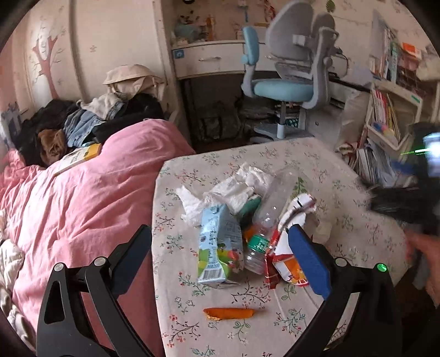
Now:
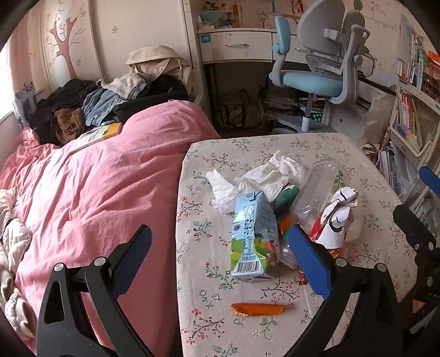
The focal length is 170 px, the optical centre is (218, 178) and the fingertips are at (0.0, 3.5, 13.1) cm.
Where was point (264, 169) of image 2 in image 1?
[231, 181]
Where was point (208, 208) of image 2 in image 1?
[179, 222]
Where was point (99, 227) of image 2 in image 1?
[84, 244]
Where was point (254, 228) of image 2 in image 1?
[217, 238]
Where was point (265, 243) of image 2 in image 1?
[228, 252]
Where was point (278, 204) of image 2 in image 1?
[242, 215]
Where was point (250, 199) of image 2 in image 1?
[213, 212]
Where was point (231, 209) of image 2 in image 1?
[199, 222]
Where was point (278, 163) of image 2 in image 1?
[245, 174]
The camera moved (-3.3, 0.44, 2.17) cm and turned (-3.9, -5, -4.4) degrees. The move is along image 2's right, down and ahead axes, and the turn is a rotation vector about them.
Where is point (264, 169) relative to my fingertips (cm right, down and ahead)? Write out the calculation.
Match in image 1: (231, 181)
Lens distortion: too large to triangulate
Estimated depth ≈ 31.1 cm
Right of the camera ≈ 8.7 cm
Down from the camera ≈ -1.9 cm
From the fingertips = (right, down, depth) − fingertips = (8.7, -1.9, 31.1) − (0.0, 3.5, 13.1) = (8.7, -5.4, 18.0) cm
Between the fingers? no
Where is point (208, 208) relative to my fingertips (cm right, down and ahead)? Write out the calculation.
Match in image 1: (179, 222)
Lens distortion: too large to triangulate
Estimated depth ≈ 29.1 cm
Right of the camera ≈ -1.9 cm
Down from the camera ≈ 5.2 cm
From the fingertips = (right, down, depth) − fingertips = (-1.9, 5.2, 29.1) − (0.0, 3.5, 13.1) = (-1.9, 1.7, 16.0) cm
Between the fingers? no
